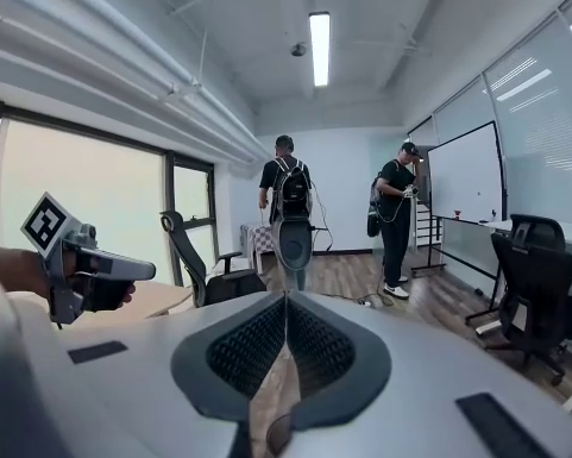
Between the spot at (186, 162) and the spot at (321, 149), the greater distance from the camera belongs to the spot at (321, 149).
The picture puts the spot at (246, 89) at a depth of 2.87m.
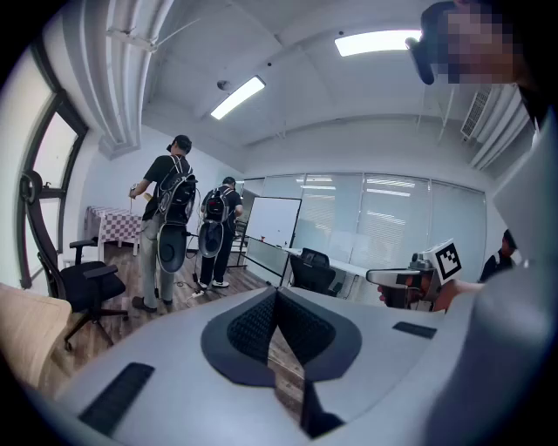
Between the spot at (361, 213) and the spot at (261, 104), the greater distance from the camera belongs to the spot at (261, 104).
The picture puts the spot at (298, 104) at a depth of 2.03m.
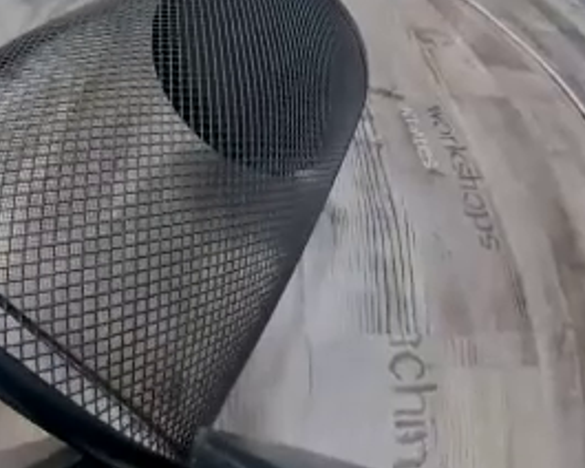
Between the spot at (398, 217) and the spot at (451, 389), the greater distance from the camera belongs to the spot at (398, 217).
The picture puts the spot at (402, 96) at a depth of 0.42m.
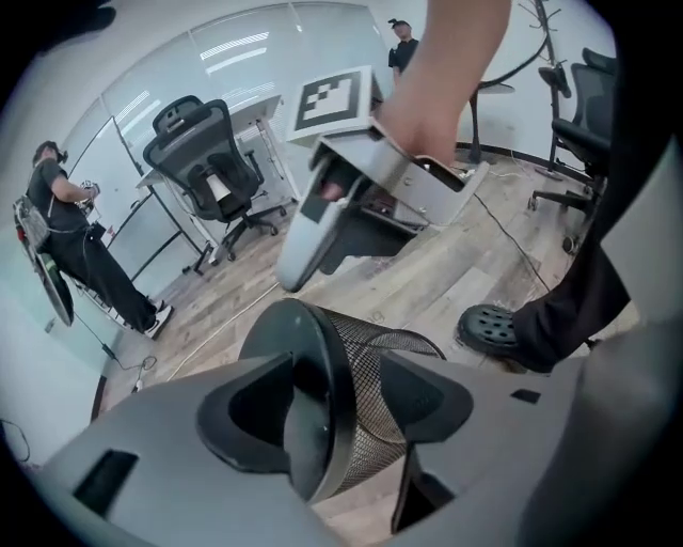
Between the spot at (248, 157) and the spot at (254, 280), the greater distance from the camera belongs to the spot at (248, 157).
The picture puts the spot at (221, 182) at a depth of 0.78m.
